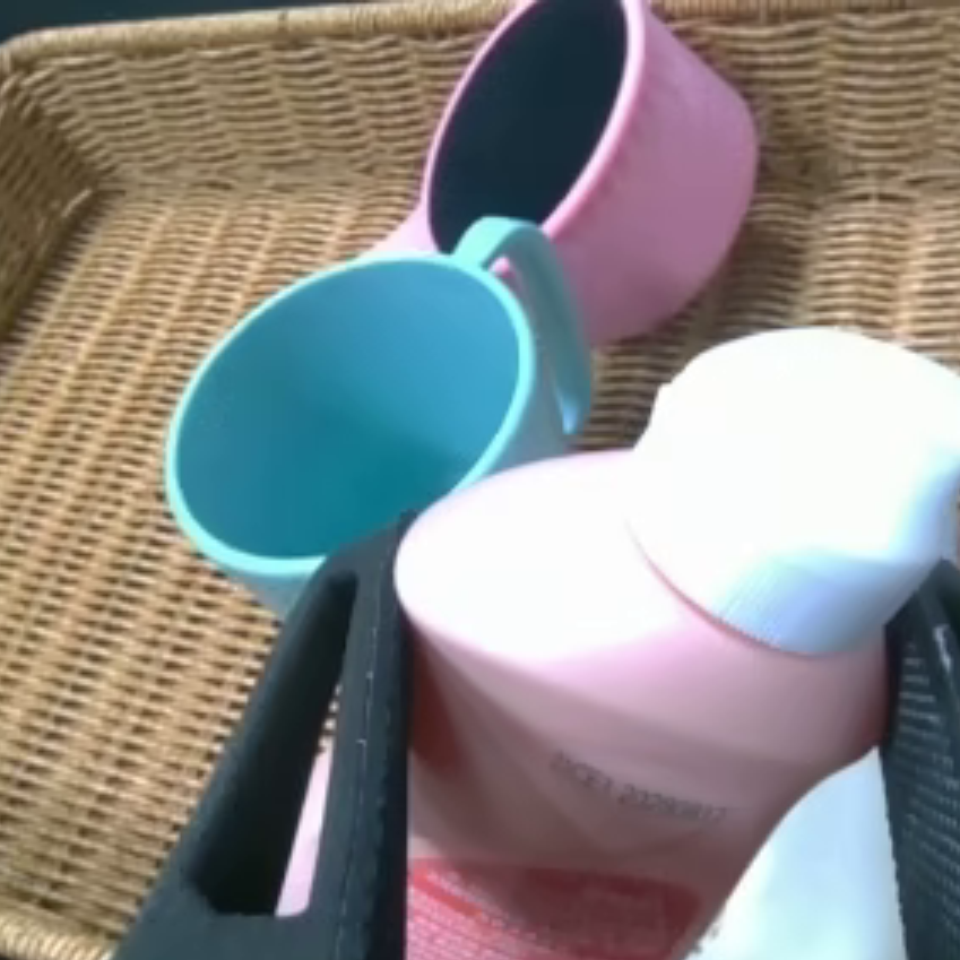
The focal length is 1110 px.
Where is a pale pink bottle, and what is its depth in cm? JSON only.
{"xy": [629, 710], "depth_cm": 9.3}
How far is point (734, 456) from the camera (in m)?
0.086
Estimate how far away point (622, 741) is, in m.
0.095
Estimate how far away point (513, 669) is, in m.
0.095
